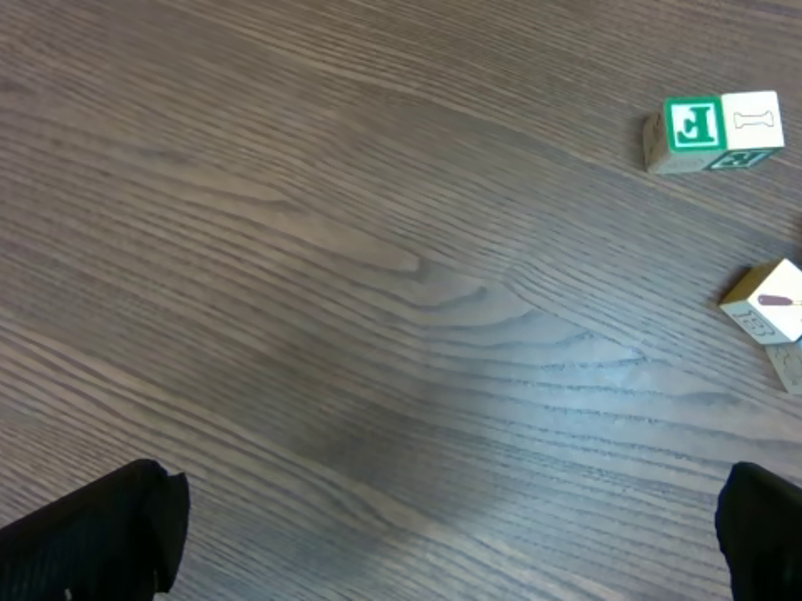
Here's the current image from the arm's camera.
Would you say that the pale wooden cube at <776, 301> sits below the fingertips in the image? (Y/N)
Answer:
N
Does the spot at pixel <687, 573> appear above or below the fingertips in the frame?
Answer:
below
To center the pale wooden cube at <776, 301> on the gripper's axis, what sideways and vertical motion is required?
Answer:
right 17.0 cm, down 4.4 cm
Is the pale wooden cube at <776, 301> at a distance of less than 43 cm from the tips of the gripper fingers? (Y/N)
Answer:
Y
